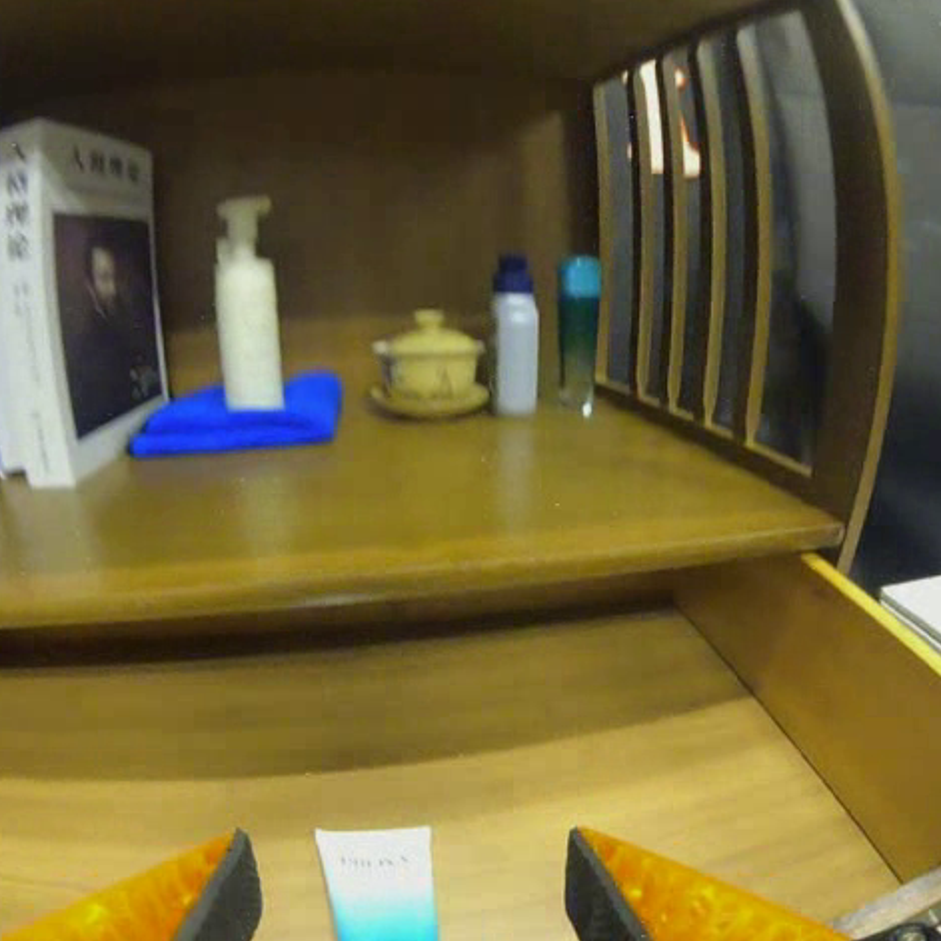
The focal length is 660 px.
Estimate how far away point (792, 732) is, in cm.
30.2
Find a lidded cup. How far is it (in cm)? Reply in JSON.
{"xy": [430, 360], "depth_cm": 43.8}
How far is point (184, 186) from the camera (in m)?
0.435
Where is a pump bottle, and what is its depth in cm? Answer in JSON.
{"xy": [248, 308], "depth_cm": 41.3}
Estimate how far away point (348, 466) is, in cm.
37.8
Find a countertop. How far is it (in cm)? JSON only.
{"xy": [348, 532], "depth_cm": 29.0}
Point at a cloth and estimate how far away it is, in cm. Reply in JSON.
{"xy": [226, 428], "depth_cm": 41.0}
